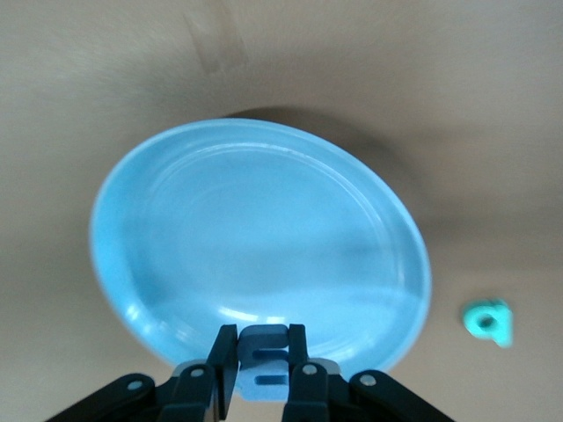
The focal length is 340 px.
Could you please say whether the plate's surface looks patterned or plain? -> Plain, with glossy highlights
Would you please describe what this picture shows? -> A black gripper holds a light blue, number-like or letter-like piece at the near edge of a round blue plate, with a small turquoise piece with a hole in it lying to the right on a greyish-beige surface.
The point at (x=377, y=112) or the medium-blue round shallow plate at (x=265, y=238), which one's closer? -> the point at (x=377, y=112)
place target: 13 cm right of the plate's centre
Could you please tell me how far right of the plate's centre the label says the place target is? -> 13 cm
Guess how far the point at (x=384, y=328) is from the lens. [centimetres] -> 21.0cm
Next: depth of the point at (x=110, y=279) minus depth of the point at (x=188, y=64). [centimetres] -> 4.7cm
Could you check which is nearer to the camera, the point at (x=251, y=309) or the point at (x=399, y=194)? -> the point at (x=399, y=194)
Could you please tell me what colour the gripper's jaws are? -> The gripper's jaws are black.
